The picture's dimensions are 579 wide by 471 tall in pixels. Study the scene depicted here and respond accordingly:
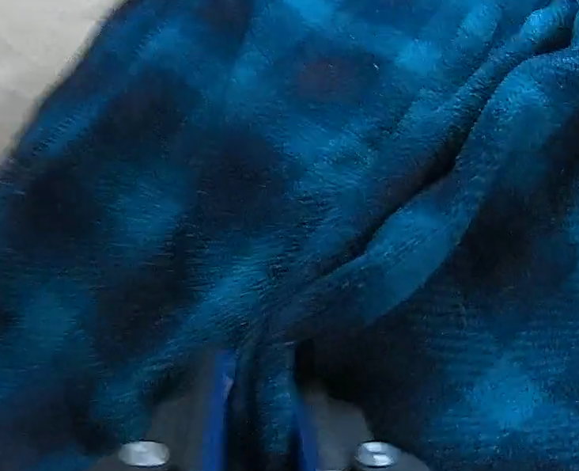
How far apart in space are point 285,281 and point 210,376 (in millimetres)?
36

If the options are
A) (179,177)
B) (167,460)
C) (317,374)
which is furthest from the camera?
(179,177)

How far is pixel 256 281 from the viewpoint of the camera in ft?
0.443

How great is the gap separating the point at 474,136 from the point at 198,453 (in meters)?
0.102

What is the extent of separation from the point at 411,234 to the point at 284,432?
0.053m

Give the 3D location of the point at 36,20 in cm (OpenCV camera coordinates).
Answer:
(-14.8, -13.0, 24.2)

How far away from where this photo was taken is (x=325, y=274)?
0.115 metres

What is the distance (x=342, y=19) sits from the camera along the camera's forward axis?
0.567 ft

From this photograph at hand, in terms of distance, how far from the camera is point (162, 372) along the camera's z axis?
12.9 cm

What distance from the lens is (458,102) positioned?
138 millimetres

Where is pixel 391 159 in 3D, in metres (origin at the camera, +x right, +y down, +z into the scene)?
(0.029, -0.021, 0.133)

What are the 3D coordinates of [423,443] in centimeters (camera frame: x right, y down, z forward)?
(3.4, 5.2, 11.1)

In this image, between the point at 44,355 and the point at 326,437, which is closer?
the point at 326,437

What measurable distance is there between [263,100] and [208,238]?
51 millimetres

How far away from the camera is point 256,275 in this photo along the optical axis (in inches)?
5.36

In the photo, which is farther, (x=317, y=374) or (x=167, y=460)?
(x=317, y=374)

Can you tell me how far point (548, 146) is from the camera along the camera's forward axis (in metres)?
0.130

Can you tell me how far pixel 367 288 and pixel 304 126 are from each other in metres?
0.067

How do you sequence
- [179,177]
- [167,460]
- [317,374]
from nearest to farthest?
[167,460] → [317,374] → [179,177]

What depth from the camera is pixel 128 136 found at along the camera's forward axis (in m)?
0.160

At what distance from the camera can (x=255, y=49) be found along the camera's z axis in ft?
0.551

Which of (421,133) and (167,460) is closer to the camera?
(167,460)

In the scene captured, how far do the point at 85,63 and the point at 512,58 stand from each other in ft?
0.533
